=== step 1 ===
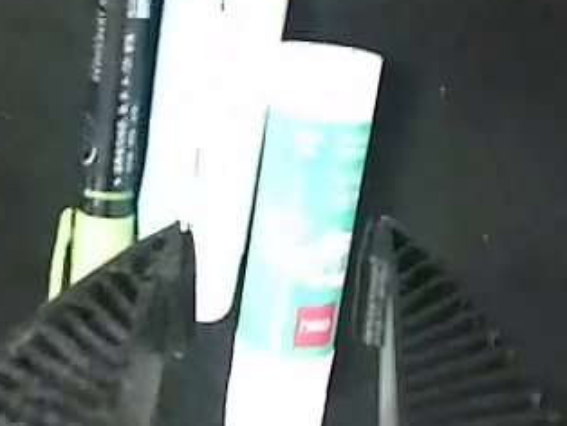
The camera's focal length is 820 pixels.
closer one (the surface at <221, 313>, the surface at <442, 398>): the surface at <442, 398>
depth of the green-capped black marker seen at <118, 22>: 6.2 inches
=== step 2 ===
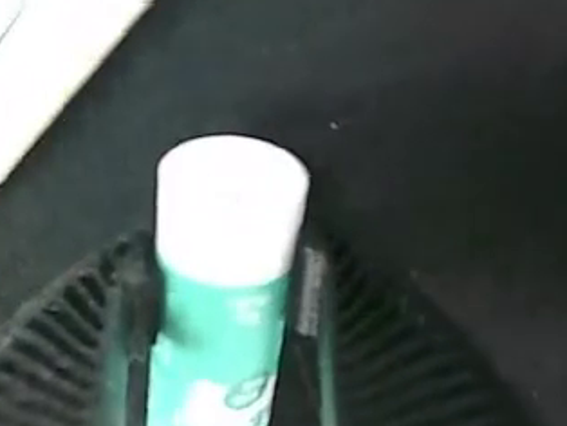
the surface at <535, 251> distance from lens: 5.5 inches
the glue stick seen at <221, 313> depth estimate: 4.8 inches
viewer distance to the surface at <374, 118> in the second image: 5.0 inches
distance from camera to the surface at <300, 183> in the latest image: 4.8 inches
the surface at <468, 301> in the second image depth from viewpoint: 5.8 inches
